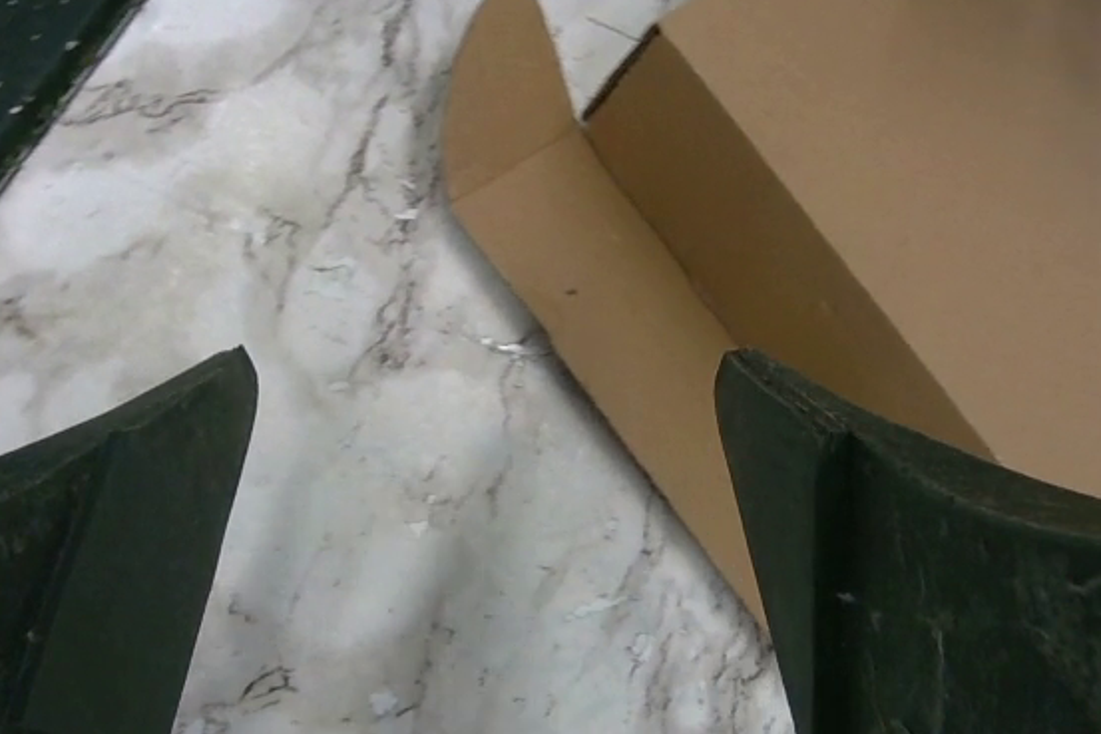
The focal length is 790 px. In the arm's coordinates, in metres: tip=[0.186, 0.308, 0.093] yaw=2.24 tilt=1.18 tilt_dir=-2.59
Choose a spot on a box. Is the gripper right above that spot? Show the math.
Box: at (894, 126)
Where the gripper would land: (413, 409)
Error right in the picture: about 0.120 m
Error up in the picture: about 0.072 m
Picture right, in the arm's axes = (cos(yaw), sin(yaw)) = (cos(2.24), sin(2.24)) = (-0.620, 0.784)
Picture up, in the arm's axes = (-sin(yaw), cos(yaw)) = (-0.784, -0.620)
Move = error right * picture right + error up * picture up = 0.120 * (-0.620, 0.784) + 0.072 * (-0.784, -0.620) = (-0.131, 0.049) m
Target = tip + move = (0.186, 0.308) + (-0.131, 0.049) = (0.055, 0.357) m
Distance to move = sqrt((-0.131)^2 + 0.049^2) = 0.140 m
Lined up (within 0.02 m)? 0.140 >= 0.02, so no
